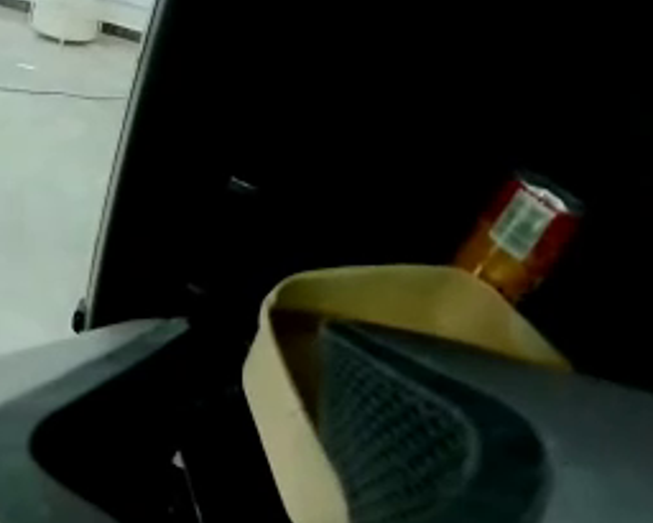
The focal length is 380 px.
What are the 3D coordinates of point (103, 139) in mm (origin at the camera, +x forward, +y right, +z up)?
(1243, -840, 425)

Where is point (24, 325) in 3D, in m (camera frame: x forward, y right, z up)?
(0.673, -0.601, -0.175)

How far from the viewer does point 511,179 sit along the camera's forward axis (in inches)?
9.19

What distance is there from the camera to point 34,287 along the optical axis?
73.9 centimetres

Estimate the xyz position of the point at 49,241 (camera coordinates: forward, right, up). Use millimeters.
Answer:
(837, -691, 10)

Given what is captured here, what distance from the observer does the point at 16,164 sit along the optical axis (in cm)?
93.0

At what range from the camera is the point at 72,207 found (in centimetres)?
95.2

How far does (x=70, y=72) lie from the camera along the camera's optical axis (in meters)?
1.475

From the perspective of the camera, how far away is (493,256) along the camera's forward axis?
24.2 cm

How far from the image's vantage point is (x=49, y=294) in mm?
749

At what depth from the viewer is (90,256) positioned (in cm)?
87.9

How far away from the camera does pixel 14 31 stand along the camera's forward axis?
150.0 cm
